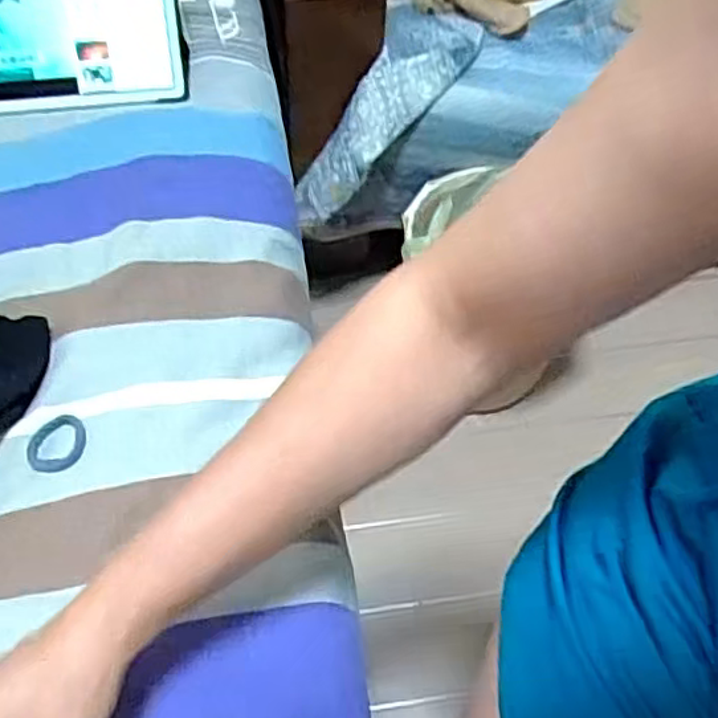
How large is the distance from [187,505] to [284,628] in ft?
0.483

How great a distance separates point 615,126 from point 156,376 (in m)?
0.364

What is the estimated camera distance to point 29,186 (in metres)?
0.654

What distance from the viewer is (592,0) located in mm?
1142

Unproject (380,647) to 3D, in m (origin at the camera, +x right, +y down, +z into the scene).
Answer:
(0.027, 0.361, 0.977)

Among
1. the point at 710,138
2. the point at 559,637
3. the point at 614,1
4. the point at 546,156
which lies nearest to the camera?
the point at 710,138

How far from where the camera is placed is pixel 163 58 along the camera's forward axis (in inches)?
27.55

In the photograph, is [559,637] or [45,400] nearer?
[559,637]

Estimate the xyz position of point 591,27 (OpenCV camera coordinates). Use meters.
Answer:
(0.316, -0.453, 1.099)

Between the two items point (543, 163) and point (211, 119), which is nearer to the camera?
point (543, 163)

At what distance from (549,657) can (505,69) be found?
0.808 meters

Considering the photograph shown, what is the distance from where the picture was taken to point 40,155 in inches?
26.84

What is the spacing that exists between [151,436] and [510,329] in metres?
0.275

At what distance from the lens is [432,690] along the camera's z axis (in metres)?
0.950

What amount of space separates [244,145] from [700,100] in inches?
20.87

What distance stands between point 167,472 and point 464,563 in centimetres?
61.6

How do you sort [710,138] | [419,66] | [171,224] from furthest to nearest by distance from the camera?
[419,66]
[171,224]
[710,138]

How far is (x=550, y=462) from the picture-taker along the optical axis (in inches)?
40.15

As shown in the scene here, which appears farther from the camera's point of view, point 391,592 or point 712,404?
point 391,592

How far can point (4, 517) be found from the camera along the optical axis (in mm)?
478

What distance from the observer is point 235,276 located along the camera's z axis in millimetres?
631

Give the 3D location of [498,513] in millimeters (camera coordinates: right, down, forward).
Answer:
(181, 201, 1026)

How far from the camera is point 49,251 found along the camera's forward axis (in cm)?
61.4
